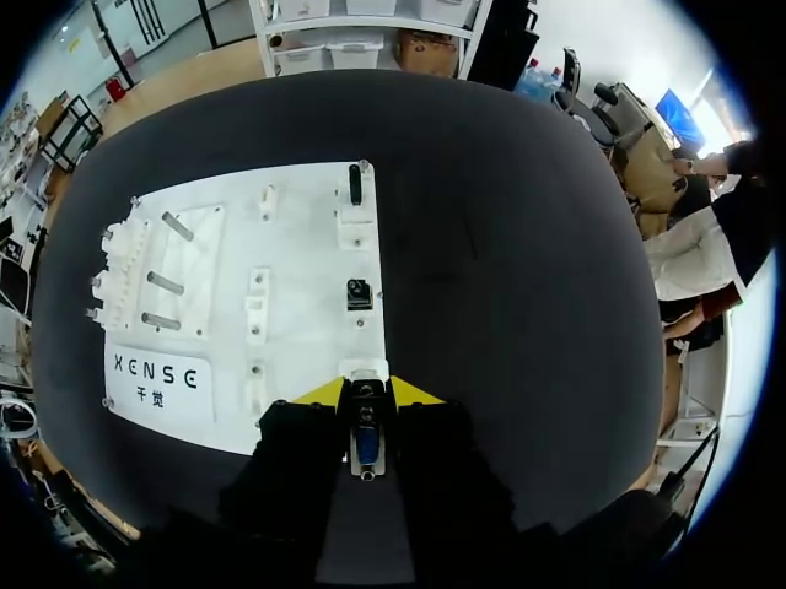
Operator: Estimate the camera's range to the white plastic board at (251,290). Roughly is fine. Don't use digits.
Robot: eighteen centimetres
